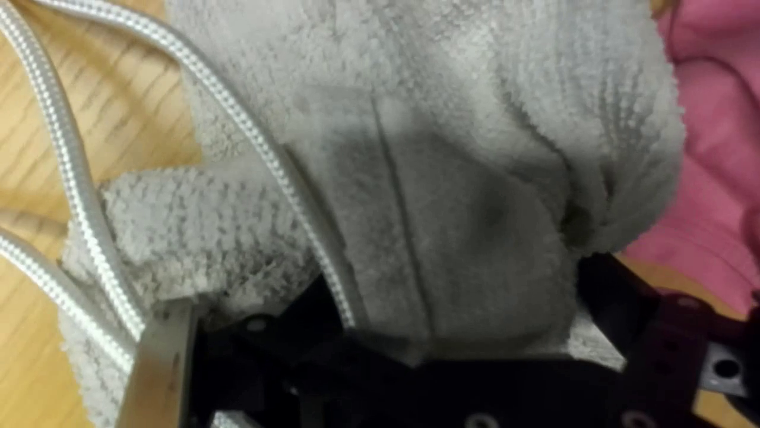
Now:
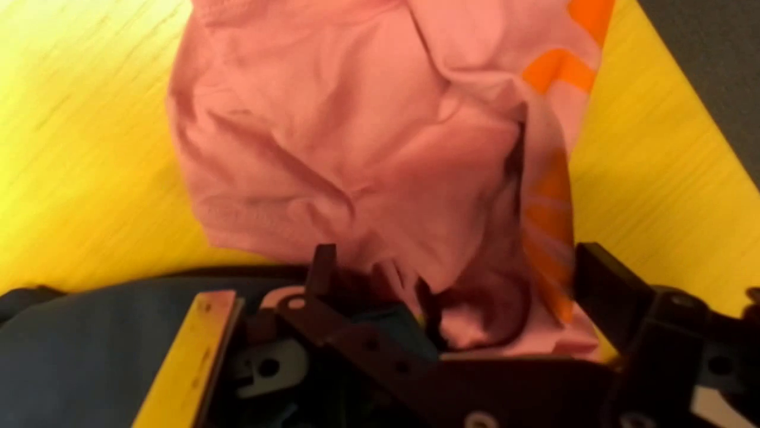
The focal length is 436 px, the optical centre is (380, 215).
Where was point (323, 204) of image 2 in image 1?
out of view
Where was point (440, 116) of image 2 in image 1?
out of view
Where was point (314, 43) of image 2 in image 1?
out of view
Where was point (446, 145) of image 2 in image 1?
out of view
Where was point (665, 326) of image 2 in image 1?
on the gripper
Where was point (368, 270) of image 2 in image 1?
out of view
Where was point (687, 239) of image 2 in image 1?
out of view
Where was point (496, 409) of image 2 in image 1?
on the gripper
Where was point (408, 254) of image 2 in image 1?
out of view
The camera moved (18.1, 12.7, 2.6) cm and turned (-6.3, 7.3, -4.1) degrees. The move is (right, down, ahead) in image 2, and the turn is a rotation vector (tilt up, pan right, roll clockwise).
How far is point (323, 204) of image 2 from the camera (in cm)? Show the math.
In image 1: out of view, so can't triangulate
Estimated depth ≈ 18.8 cm
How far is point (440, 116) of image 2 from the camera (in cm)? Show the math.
In image 1: out of view, so can't triangulate
Estimated depth ≈ 18.4 cm
